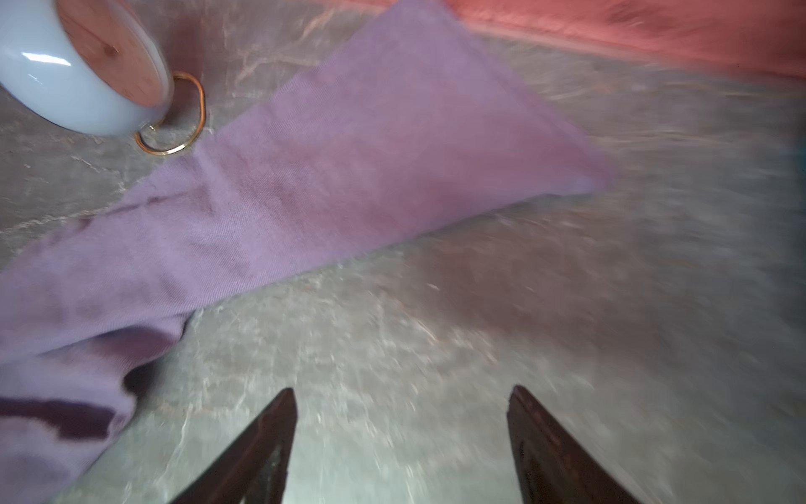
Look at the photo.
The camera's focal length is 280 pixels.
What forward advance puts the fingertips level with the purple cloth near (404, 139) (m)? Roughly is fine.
0.17 m.

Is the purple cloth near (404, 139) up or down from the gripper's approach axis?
Up.

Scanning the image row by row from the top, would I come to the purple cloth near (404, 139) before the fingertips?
Yes.

